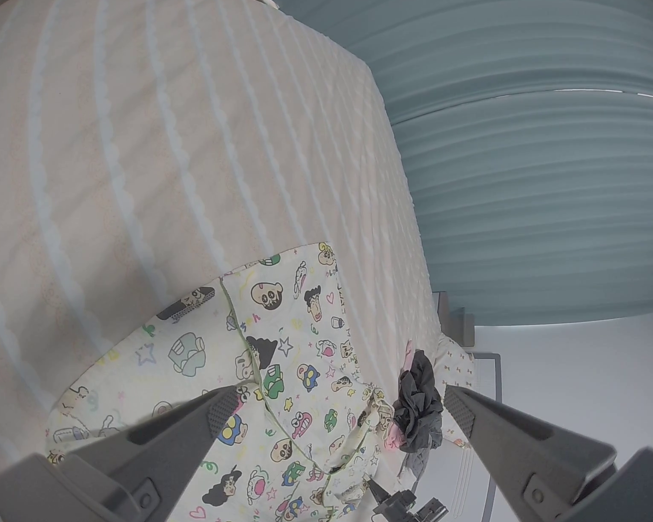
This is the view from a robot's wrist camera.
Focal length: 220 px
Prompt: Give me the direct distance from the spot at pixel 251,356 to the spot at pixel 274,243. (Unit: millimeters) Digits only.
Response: 163

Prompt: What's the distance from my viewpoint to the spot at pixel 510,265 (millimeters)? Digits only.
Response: 1214

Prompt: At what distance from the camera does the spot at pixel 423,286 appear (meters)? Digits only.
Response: 1.074

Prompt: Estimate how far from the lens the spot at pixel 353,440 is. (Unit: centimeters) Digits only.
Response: 39.8

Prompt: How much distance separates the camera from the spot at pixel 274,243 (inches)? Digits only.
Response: 12.9

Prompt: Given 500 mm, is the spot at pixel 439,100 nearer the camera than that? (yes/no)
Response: no

